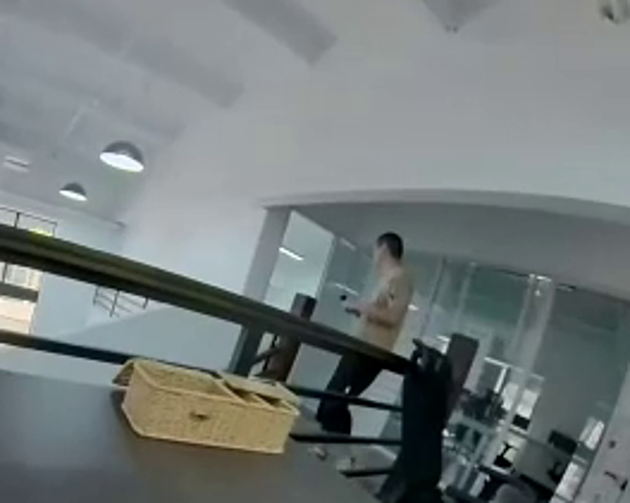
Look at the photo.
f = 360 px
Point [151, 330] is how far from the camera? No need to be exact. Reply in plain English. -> Estimated at 2.0 m.
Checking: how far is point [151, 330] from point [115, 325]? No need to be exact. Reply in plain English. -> Looks like 0.2 m.
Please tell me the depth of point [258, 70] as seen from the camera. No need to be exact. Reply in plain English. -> 4.3 m or so.
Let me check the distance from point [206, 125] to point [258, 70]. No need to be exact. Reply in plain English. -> approx 1.4 m
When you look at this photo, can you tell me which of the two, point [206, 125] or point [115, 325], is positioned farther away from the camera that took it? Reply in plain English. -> Point [206, 125] sits farther back.
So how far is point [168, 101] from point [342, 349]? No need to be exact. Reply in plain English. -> Around 4.7 m.
